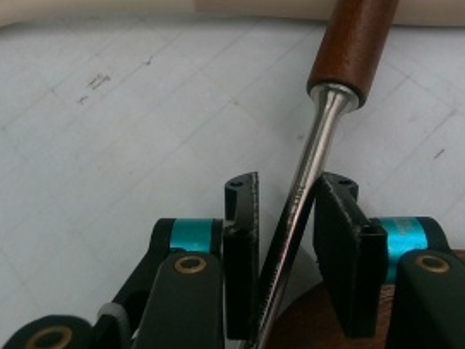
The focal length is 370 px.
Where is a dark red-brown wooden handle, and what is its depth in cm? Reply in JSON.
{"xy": [356, 35], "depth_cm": 10.1}
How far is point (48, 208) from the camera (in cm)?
13.1
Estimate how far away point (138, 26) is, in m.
0.155
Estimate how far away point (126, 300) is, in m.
0.068
